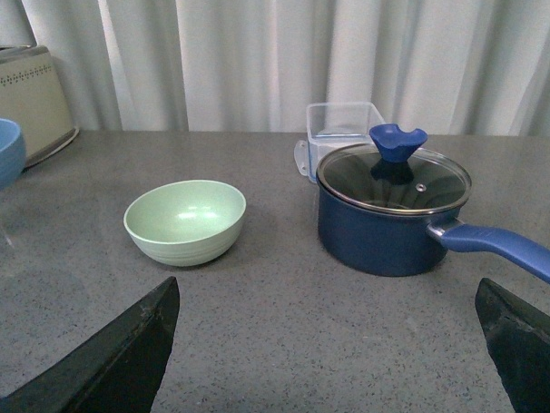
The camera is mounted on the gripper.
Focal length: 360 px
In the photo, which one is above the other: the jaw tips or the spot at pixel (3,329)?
the jaw tips
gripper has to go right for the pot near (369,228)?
yes
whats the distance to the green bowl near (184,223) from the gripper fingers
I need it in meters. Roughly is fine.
0.39 m
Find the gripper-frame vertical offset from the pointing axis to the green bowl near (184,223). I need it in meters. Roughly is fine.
down by 0.18 m
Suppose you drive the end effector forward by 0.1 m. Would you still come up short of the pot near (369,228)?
yes
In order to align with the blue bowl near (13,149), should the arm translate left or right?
left
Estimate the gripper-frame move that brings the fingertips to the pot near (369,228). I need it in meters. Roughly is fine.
right by 0.07 m, down by 0.13 m, forward by 0.23 m
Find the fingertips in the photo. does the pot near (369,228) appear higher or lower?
higher
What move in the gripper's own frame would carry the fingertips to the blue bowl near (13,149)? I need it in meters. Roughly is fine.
left by 0.29 m, down by 0.06 m, forward by 0.27 m
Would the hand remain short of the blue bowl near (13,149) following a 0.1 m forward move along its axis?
yes
